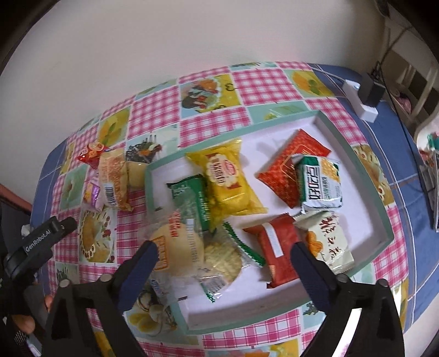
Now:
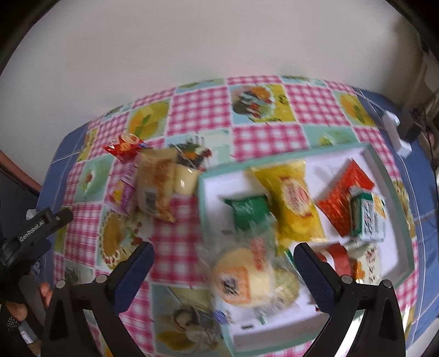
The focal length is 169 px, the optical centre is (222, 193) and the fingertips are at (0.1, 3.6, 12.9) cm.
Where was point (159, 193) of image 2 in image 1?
[116, 187]
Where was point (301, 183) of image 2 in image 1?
[230, 158]
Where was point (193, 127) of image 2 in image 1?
[148, 127]
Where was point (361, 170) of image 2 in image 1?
[312, 138]
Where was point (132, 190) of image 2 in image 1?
[98, 189]
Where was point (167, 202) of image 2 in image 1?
[124, 194]
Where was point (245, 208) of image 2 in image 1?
[181, 188]
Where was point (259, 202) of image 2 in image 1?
[194, 182]
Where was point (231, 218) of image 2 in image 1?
[172, 200]
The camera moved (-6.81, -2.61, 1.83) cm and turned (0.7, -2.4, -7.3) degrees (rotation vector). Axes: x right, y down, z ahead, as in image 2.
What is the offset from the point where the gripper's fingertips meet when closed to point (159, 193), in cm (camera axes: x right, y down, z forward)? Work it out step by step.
In image 1: (116, 187)
Lens distortion: too large to triangulate
Estimated depth ≈ 20.1 cm
Right of the camera ≈ -7.8 cm
Down from the camera ≈ 0.0 cm
From the fingertips = (right, down, depth) - fingertips = (-7.8, 0.0, 20.1) - (0.1, 3.6, 12.9) = (-7.9, -3.6, 7.2) cm
Between the fingers? no
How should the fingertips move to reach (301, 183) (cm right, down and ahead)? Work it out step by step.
In image 1: (230, 158)
Lens distortion: too large to triangulate
Estimated depth ≈ 17.6 cm
Right of the camera ≈ 8.9 cm
Down from the camera ≈ -1.1 cm
From the fingertips = (right, down, depth) - fingertips = (8.9, -1.1, 17.6) - (0.1, 3.6, 12.9) = (8.8, -4.7, 4.7) cm
Between the fingers? no
